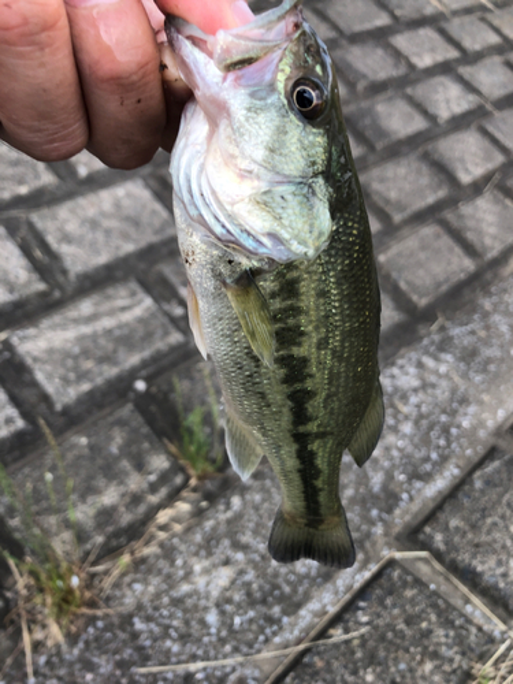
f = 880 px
With the gripper opened to 1 inch, will the small plant sprout near (x=199, y=435) fit between the fingers? True or false? False.
how far between the small plant sprout near (x=199, y=435) and the interlocking paving block near (x=95, y=342)
I need it in inches. Roughly 7.7 inches.
Need depth of the interlocking paving block near (x=95, y=342) from the camera. I need it in inches. Roughly 42.2 inches.
How much distance separates the camera from the small plant sprout near (x=199, y=435), in inches? Roughly 38.2 inches.
